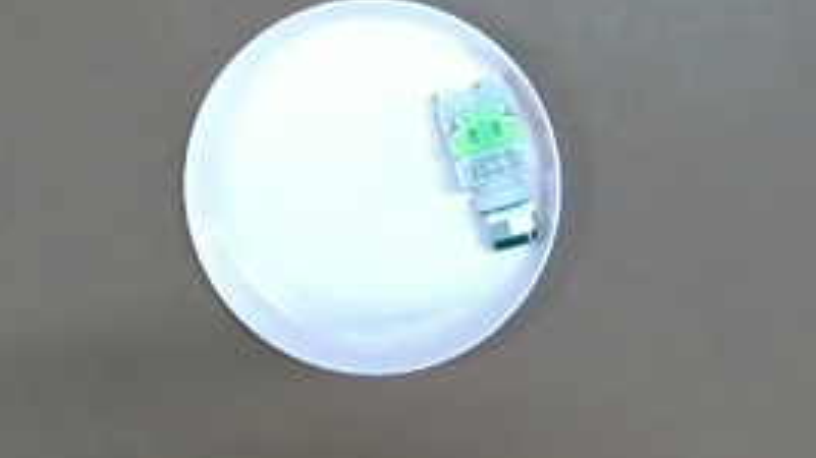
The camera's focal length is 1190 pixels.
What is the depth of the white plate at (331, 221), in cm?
58.7
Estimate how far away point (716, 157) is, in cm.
59.0
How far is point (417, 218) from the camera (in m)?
0.594
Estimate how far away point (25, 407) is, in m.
0.614
